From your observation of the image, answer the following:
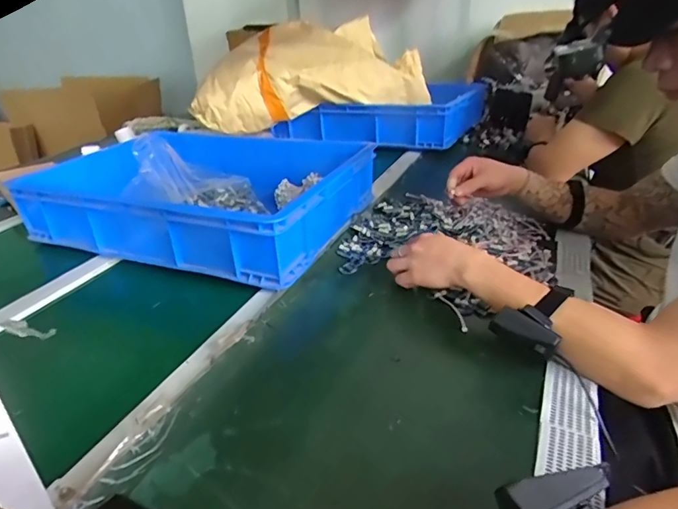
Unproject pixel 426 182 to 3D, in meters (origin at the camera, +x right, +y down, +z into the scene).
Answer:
(0.199, -0.165, 1.069)

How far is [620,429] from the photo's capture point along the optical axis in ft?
1.969

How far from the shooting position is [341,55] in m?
1.319

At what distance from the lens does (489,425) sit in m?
0.478

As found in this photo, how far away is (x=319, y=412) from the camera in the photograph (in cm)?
49.1

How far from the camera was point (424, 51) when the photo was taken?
1858 mm

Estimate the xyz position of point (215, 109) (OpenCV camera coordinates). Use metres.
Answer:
(-0.331, -0.388, 1.236)

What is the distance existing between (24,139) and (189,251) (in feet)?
6.750

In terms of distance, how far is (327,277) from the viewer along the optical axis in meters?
0.718

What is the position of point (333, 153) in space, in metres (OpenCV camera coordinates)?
(-0.013, -0.221, 1.013)

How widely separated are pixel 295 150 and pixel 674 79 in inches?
28.11

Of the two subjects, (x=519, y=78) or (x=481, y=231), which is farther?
(x=519, y=78)

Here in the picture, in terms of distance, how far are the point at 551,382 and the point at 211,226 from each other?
18.94 inches

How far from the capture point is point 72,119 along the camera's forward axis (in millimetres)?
2204

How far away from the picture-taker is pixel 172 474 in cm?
42.4

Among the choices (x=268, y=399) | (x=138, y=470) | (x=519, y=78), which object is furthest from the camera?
(x=519, y=78)

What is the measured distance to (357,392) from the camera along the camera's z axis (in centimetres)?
51.5

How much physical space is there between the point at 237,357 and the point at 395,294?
252 mm

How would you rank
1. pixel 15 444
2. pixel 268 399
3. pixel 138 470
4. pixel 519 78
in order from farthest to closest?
pixel 519 78 → pixel 268 399 → pixel 138 470 → pixel 15 444

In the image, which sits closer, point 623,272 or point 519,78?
point 623,272

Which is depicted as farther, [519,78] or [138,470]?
[519,78]

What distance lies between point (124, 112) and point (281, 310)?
1.969m

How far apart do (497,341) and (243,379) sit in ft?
1.004
